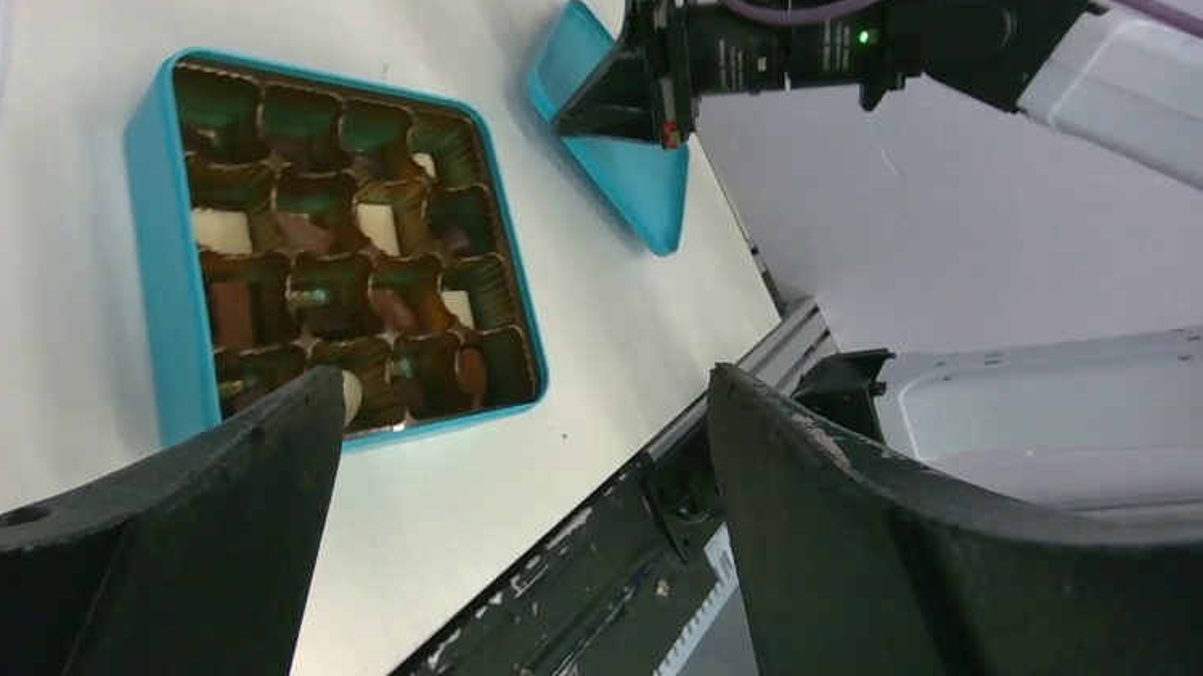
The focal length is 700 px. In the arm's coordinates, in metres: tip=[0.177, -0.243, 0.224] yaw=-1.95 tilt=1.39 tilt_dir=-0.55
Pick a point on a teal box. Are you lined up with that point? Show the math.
Teal box: pixel (330, 257)
Where the gripper would land if lowered straight down: (194, 500)
Gap right in the image ≈ 0.029 m
Gap up in the image ≈ 0.111 m
Image right, in the arm's axes = (cos(yaw), sin(yaw)) = (cos(-1.95), sin(-1.95)) = (-0.370, -0.929)
Image up, in the arm's axes = (-sin(yaw), cos(yaw)) = (0.929, -0.370)
Move = gap right * image right + gap up * image up = 0.029 * (-0.370, -0.929) + 0.111 * (0.929, -0.370) = (0.092, -0.068) m
Goal = tip + move = (0.177, -0.243) + (0.092, -0.068) = (0.269, -0.311) m
Distance to move = sqrt(0.092^2 + (-0.068)^2) = 0.114 m
Lined up (within 0.02 m)? 0.114 >= 0.02, so no
